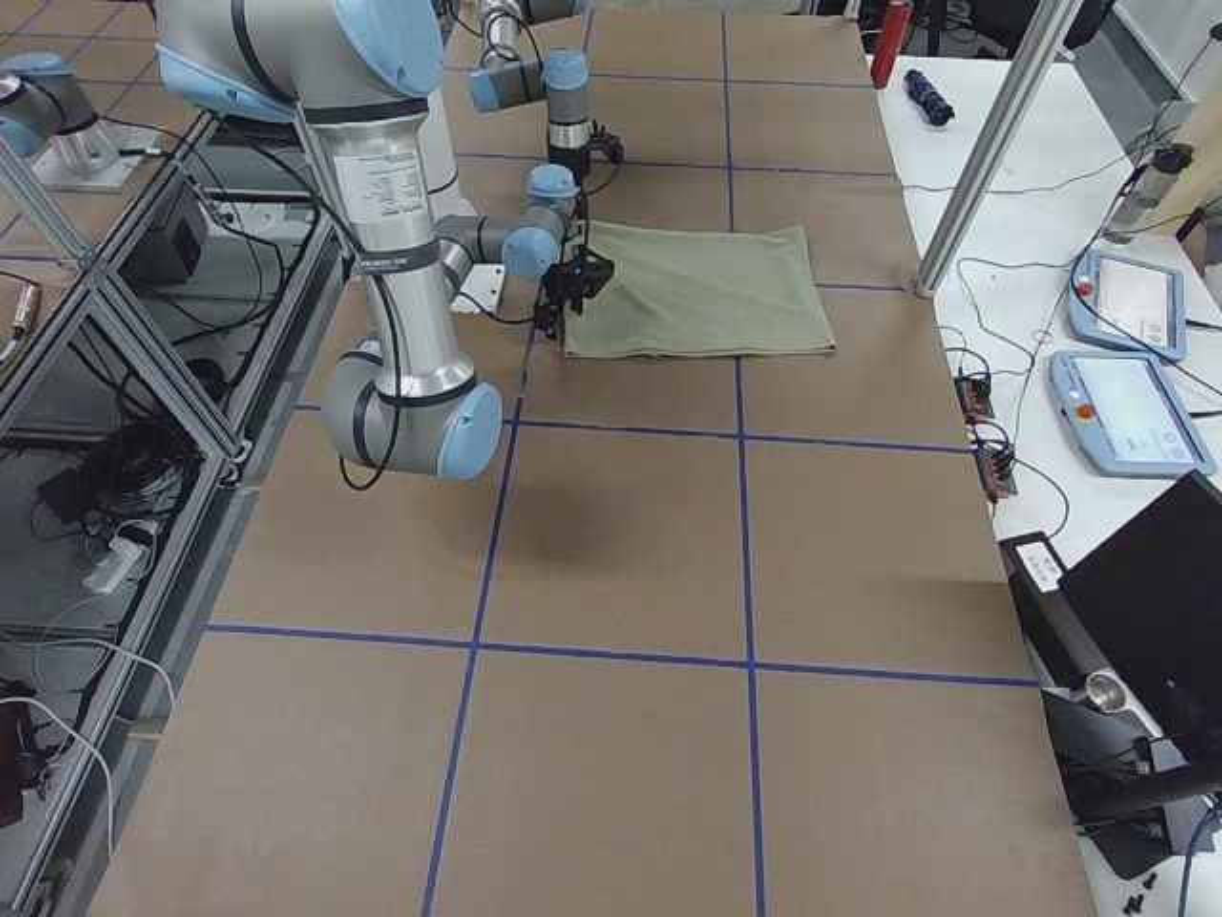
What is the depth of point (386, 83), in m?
0.623
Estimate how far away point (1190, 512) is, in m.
0.791
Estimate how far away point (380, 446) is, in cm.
82.6
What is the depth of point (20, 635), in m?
1.774
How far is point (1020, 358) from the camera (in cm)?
148.0
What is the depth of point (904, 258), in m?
1.500
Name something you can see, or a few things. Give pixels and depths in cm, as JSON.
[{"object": "orange black electronics board", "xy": [995, 461], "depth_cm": 127.9}, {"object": "aluminium frame post", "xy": [1047, 29], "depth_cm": 101.4}, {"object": "red cylinder tube", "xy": [892, 35], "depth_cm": 198.9}, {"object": "black monitor with stand", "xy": [1123, 642], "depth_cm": 93.2}, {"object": "aluminium frame rack", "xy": [138, 434], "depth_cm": 206.3}, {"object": "white power strip", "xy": [121, 554], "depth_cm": 184.8}]
